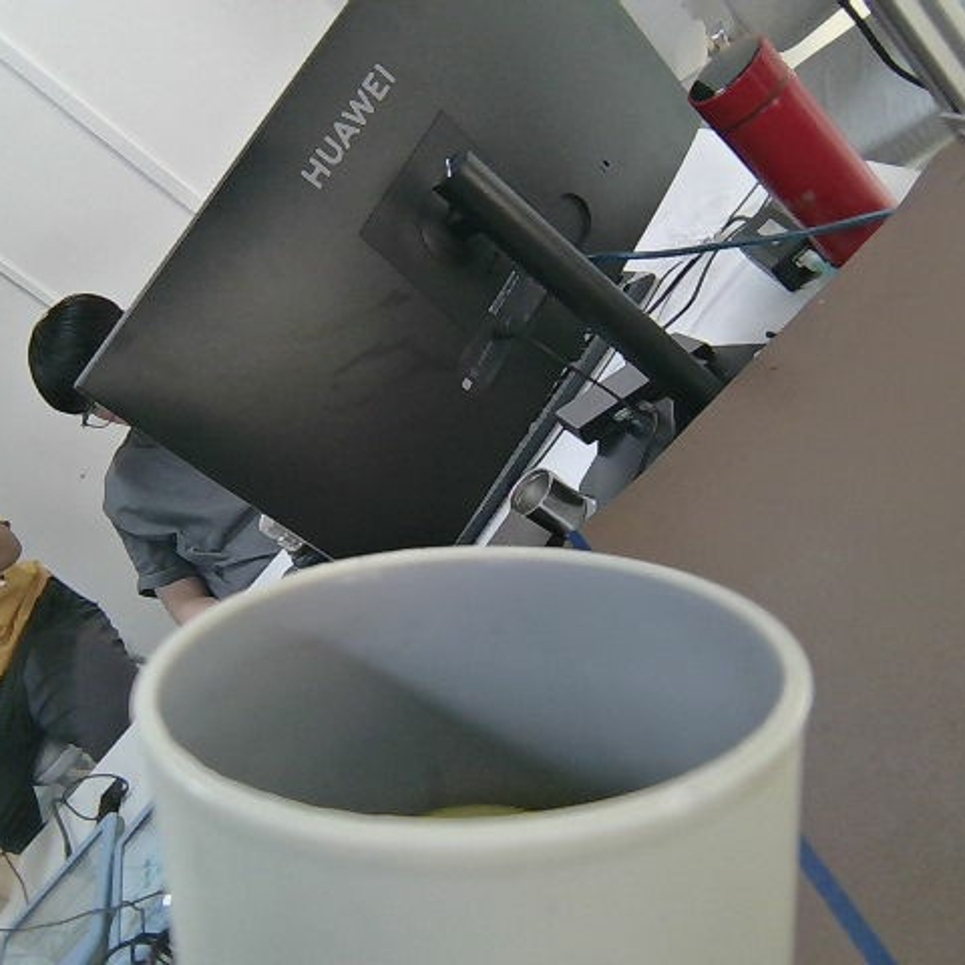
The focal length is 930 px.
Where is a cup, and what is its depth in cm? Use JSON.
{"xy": [602, 704], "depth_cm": 14.5}
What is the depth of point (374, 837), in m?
0.088
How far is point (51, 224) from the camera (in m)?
2.330
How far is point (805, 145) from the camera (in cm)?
66.7
